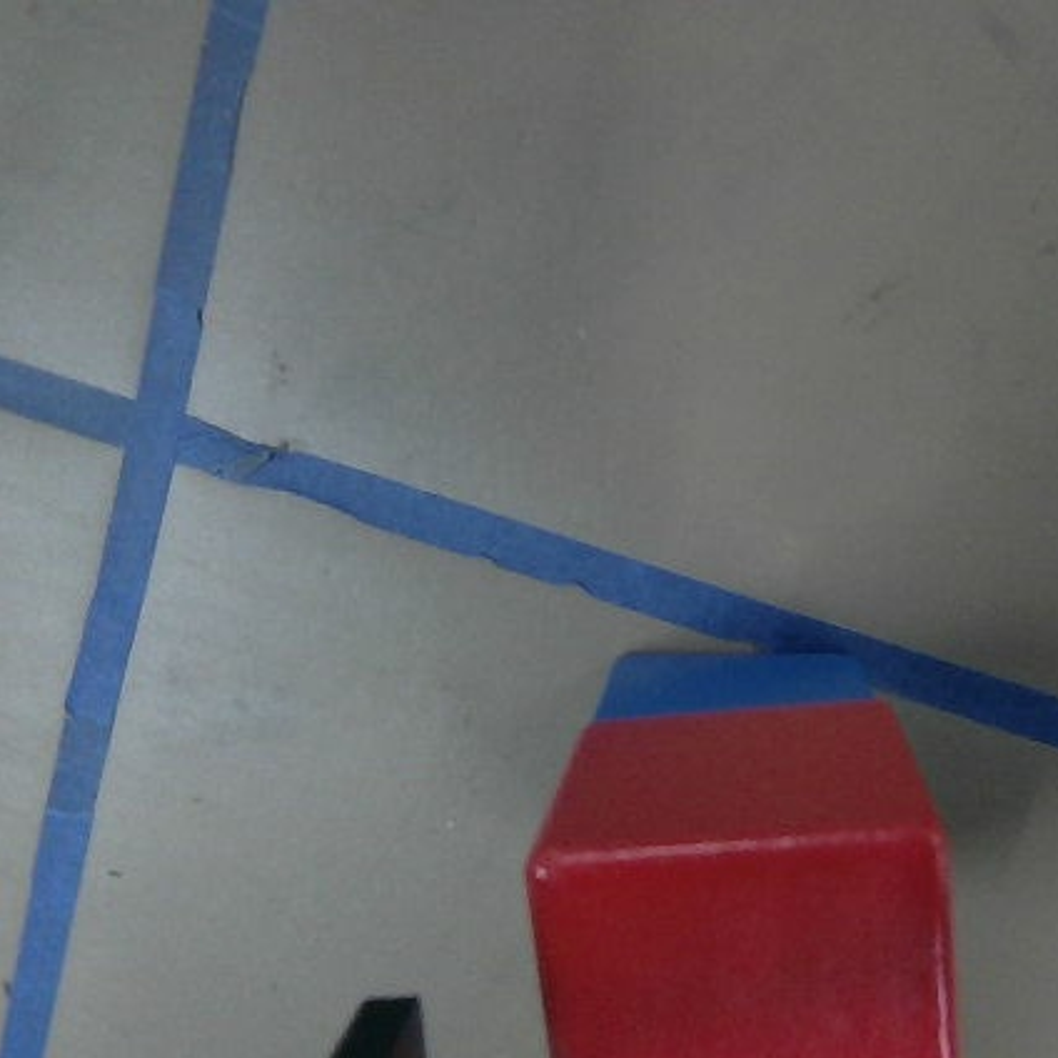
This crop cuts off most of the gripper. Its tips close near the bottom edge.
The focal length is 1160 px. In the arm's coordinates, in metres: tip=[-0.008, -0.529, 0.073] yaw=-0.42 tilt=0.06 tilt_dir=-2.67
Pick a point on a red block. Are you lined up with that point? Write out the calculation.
Red block: pixel (739, 872)
Where the gripper would land: (766, 1016)
Gap right in the image ≈ -0.003 m
Gap up in the image ≈ 0.029 m
Image right, in the arm's axes = (cos(yaw), sin(yaw)) = (cos(-0.42), sin(-0.42)) = (0.913, -0.408)
Image up, in the arm's axes = (-sin(yaw), cos(yaw)) = (0.408, 0.913)
Move = gap right * image right + gap up * image up = -0.003 * (0.913, -0.408) + 0.029 * (0.408, 0.913) = (0.009, 0.028) m
Target = tip + move = (-0.008, -0.529) + (0.009, 0.028) = (0.001, -0.501) m
Distance to move = sqrt(0.009^2 + 0.028^2) = 0.029 m
Lined up (within 0.02 m)? 0.029 >= 0.02, so no
